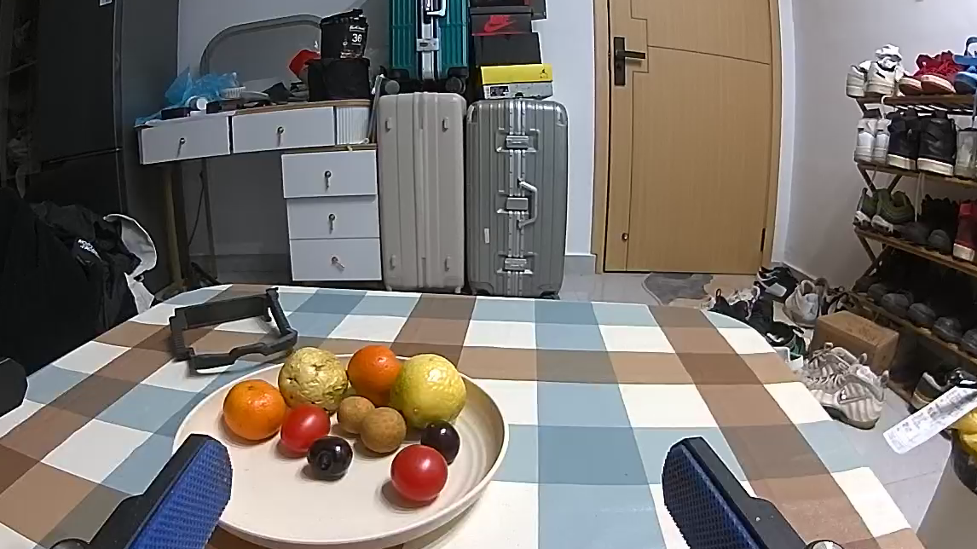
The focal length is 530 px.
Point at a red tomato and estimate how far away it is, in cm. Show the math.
Position in the image: (420, 468)
Endpoints: (391, 466), (445, 480)
Span in pixels = √((445 − 391)² + (480 − 466)²) = 56 px
Actual span ≈ 2.9 cm
Distance from the camera = focal length × actual span ÷ span in pixels = 530 × 2.9 ÷ 56 = 27.4 cm
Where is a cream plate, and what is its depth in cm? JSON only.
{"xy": [278, 506], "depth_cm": 25.9}
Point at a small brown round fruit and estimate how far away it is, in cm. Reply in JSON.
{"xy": [382, 430], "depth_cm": 30.3}
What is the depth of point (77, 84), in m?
1.691
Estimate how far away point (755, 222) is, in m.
2.282
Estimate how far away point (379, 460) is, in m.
0.305
